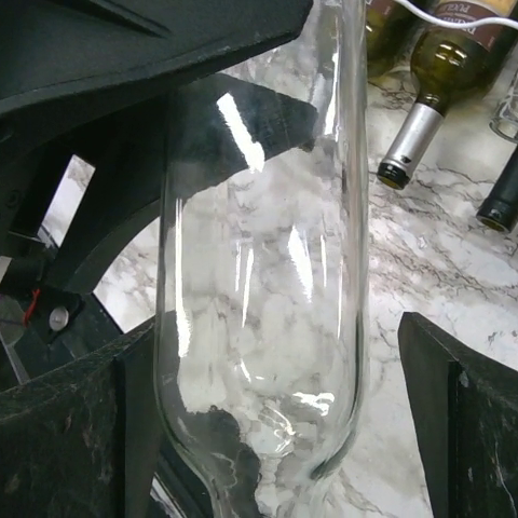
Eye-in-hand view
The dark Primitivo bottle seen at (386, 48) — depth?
16.2 inches
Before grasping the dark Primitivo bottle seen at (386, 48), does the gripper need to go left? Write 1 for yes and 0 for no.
0
